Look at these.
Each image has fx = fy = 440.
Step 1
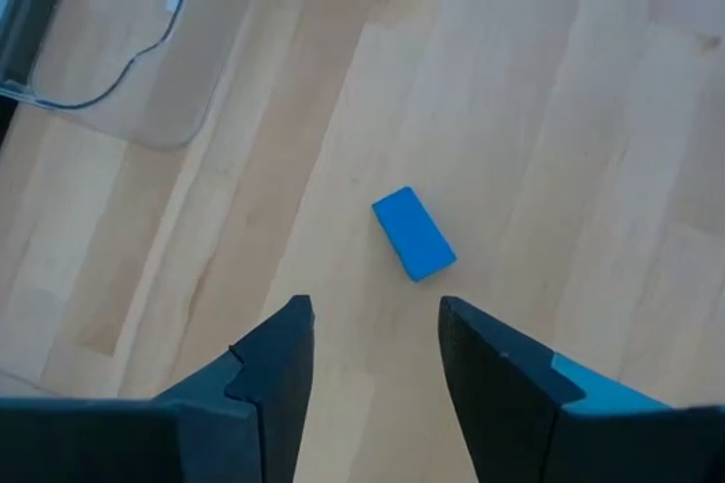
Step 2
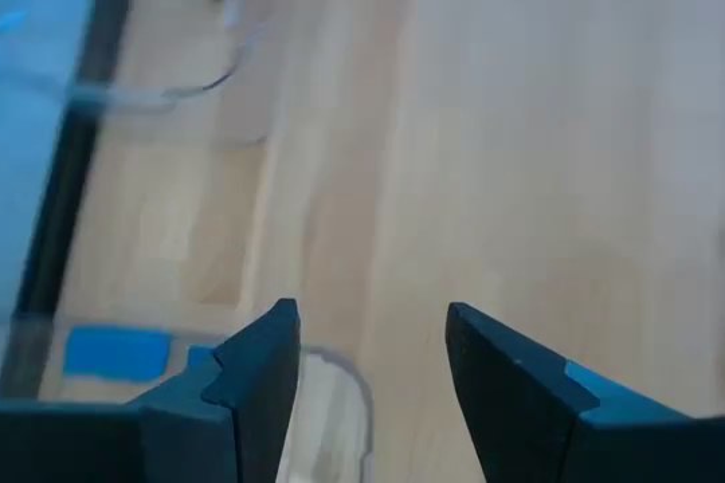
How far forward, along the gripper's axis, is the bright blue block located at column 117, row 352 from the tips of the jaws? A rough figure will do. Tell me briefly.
16 cm more.

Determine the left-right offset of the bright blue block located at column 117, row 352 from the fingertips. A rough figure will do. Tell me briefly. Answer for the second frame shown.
Close to 17 cm to the left.

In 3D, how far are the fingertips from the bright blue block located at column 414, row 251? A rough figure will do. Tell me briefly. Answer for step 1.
It measures 19 cm.

